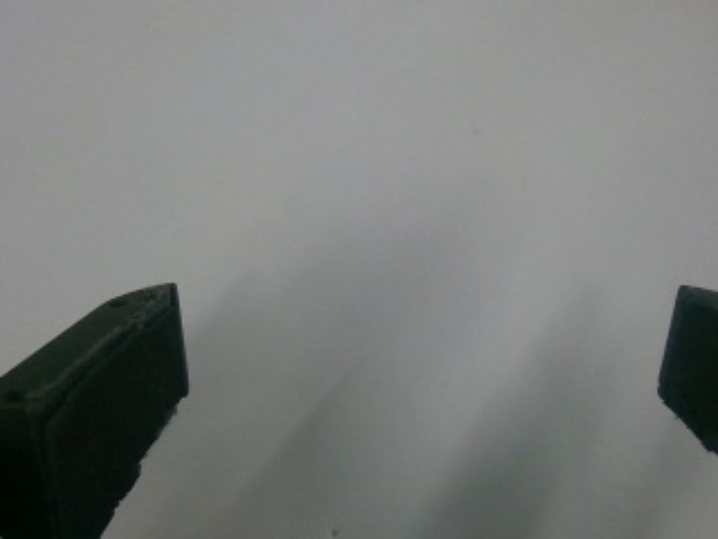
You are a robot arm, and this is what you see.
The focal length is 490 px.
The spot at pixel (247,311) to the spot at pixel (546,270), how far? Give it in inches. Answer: About 3.6 inches.
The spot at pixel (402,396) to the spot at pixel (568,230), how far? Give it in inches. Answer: About 3.0 inches.
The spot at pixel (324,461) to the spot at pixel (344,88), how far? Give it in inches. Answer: About 5.5 inches.
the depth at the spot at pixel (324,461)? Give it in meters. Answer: About 0.127 meters.
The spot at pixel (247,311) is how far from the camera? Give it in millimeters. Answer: About 150 millimeters.
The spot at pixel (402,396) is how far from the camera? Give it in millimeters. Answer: About 134 millimeters.
